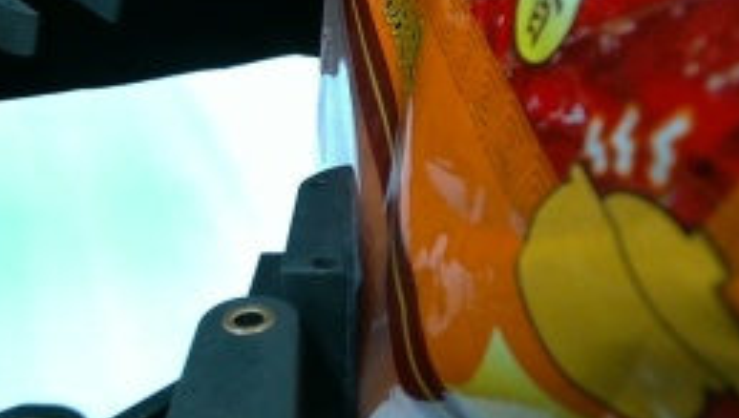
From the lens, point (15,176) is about 19.2 inches away.
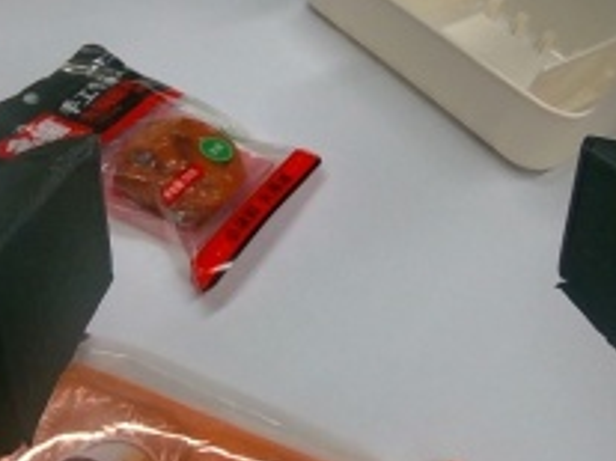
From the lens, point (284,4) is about 17.9 inches away.
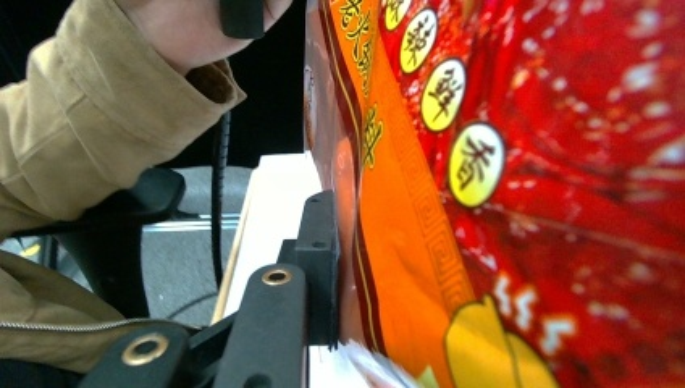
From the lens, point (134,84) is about 8.6 inches away.
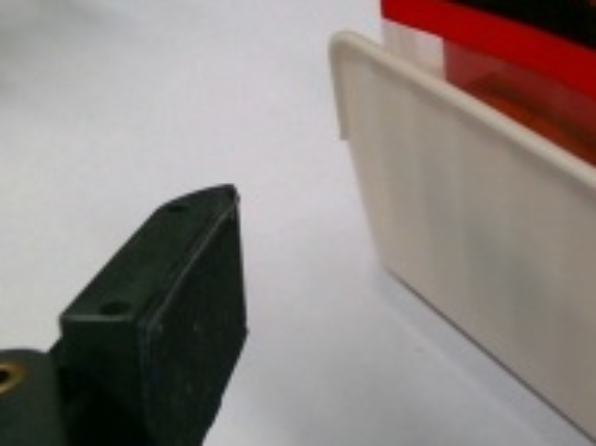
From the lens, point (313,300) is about 8.8 inches away.
